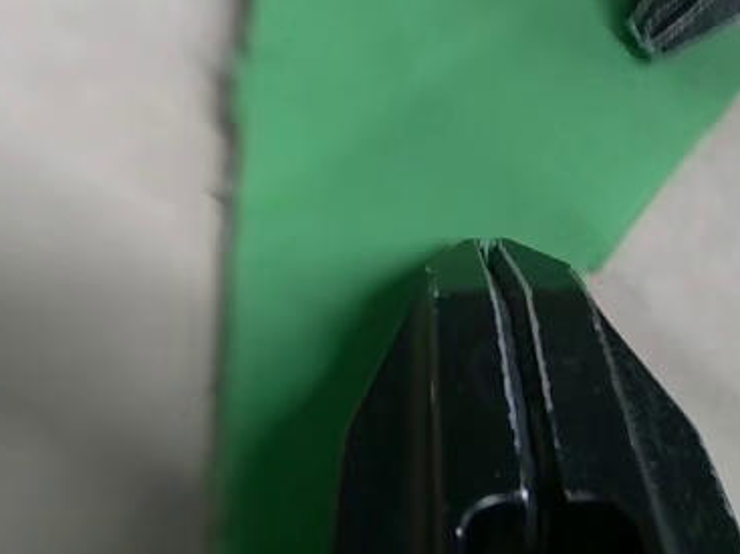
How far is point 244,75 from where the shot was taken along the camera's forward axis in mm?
104

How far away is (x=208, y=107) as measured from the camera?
10.4 centimetres

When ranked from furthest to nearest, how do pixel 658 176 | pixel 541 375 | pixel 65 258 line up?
pixel 658 176 > pixel 65 258 > pixel 541 375

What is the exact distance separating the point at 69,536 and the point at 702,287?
0.089m

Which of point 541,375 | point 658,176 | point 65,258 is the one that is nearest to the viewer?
point 541,375

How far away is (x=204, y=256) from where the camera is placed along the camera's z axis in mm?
93

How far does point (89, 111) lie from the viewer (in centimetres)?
10.0

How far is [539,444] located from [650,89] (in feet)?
0.278

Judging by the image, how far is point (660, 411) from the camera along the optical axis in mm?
67

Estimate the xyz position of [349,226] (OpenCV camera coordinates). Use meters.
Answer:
(-0.002, -0.006, 0.097)

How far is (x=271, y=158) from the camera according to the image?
0.320 feet

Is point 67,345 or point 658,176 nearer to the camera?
point 67,345

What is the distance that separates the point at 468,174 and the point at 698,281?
0.129 feet

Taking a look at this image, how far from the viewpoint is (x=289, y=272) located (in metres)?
0.092

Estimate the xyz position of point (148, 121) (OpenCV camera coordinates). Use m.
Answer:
(-0.028, -0.020, 0.101)

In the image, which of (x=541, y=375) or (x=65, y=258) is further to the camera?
(x=65, y=258)

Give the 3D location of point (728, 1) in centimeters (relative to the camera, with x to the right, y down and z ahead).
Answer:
(5.8, -4.5, 12.2)

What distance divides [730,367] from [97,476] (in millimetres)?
83

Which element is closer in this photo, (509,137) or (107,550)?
(107,550)

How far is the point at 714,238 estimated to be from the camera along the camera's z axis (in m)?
0.120

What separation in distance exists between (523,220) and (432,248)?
1.5 cm

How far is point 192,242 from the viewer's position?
0.310ft

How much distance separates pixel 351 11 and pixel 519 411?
2.74 inches
